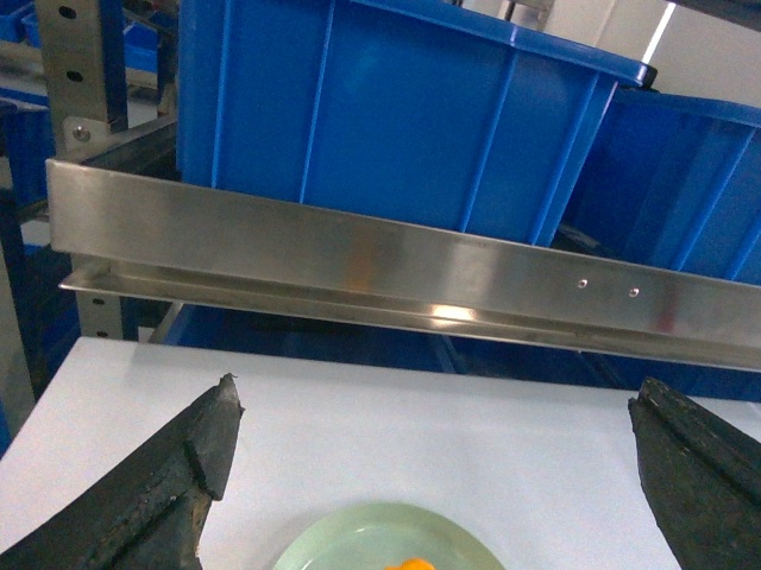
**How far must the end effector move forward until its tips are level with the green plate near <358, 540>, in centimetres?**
roughly 12.8 centimetres

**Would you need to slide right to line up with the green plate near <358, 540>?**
no

